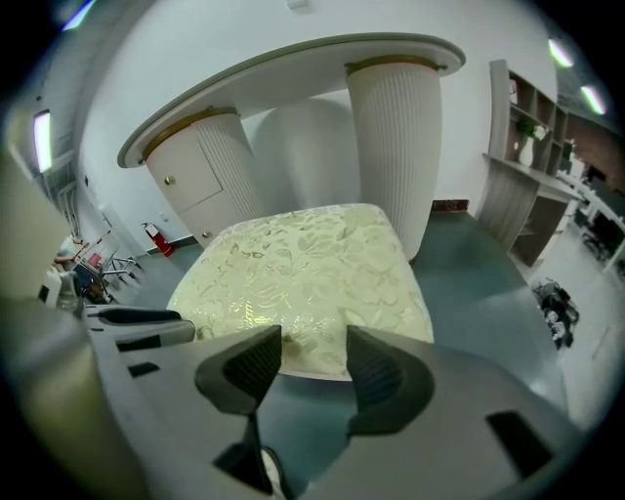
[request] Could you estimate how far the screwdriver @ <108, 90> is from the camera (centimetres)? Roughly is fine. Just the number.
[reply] screwdriver not found
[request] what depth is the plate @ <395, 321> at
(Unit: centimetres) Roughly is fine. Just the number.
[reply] no plate visible
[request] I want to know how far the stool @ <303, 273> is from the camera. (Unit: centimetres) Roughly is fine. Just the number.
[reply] 14
